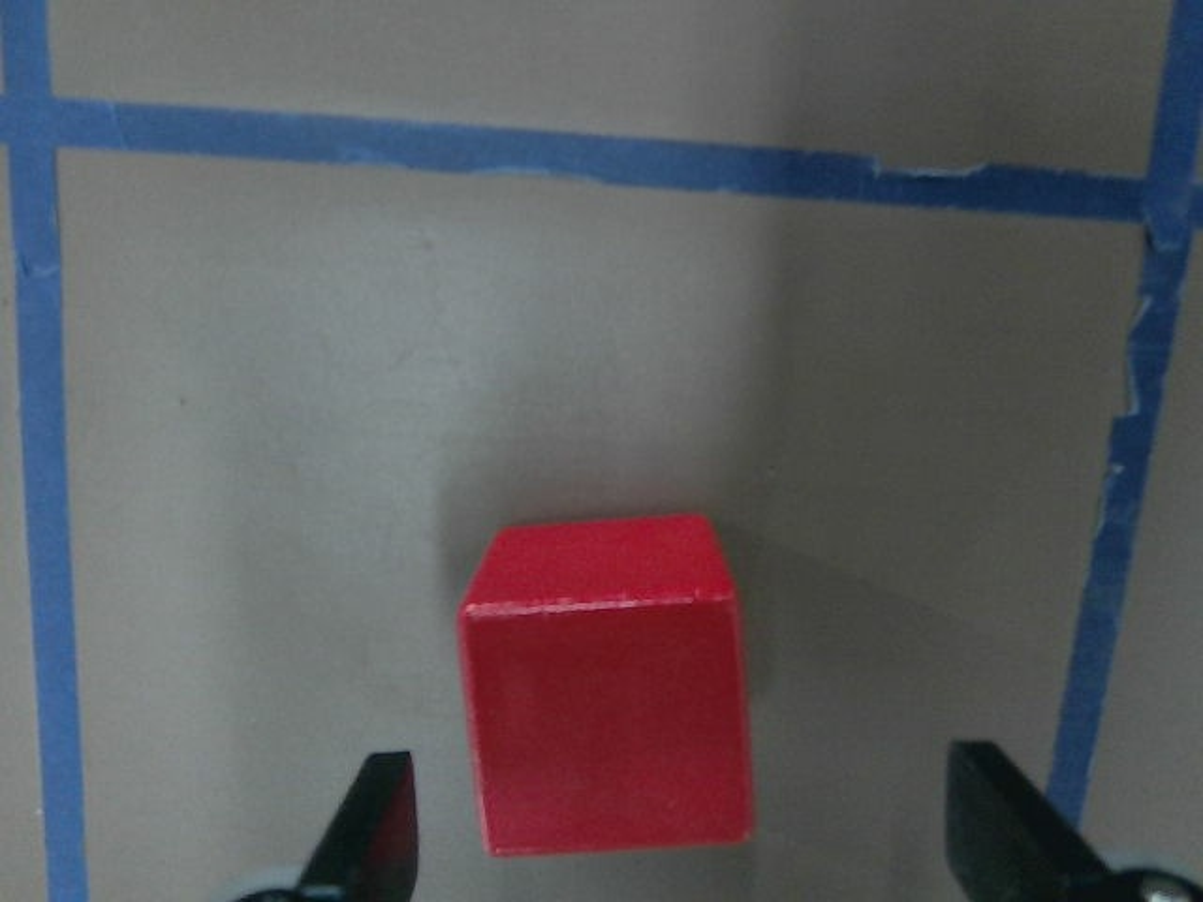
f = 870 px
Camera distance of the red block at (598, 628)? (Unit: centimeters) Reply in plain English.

The estimated depth of the red block at (598, 628) from the camera is 14.3 centimeters.

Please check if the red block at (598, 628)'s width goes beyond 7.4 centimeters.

Nope

